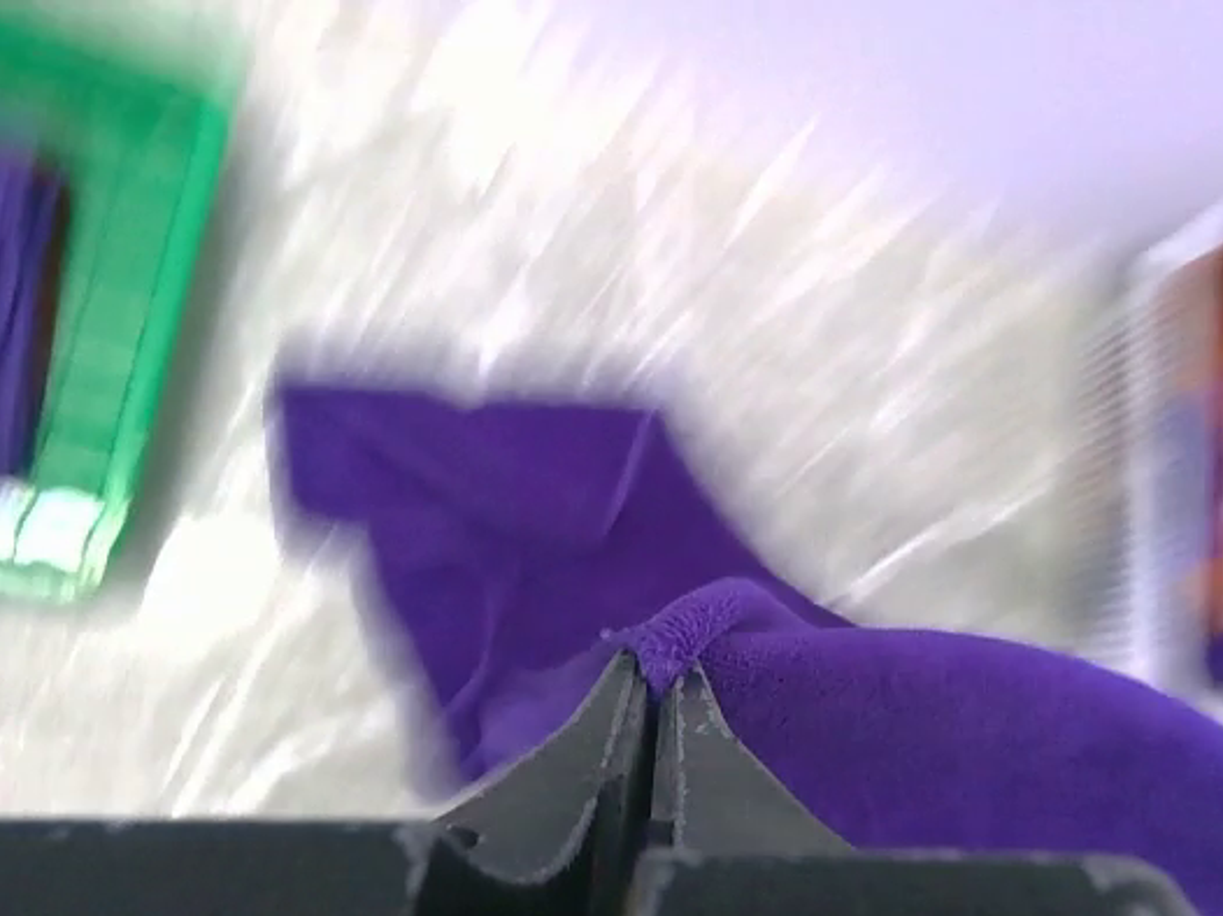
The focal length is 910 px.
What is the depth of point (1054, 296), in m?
0.725
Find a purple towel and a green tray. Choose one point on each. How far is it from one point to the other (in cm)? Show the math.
Purple towel: pixel (8, 198), depth: about 39.1 cm
Green tray: pixel (131, 126), depth: about 43.6 cm
Gap in the image plane: about 5.9 cm
Depth gap = 43.6 - 39.1 = 4.5 cm
Straight-line distance = sqrt(gap in the image plane^2 + depth gap^2) = sqrt(5.9^2 + 4.5^2) = 7.4 cm
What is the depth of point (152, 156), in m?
0.446
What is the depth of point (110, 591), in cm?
43.0
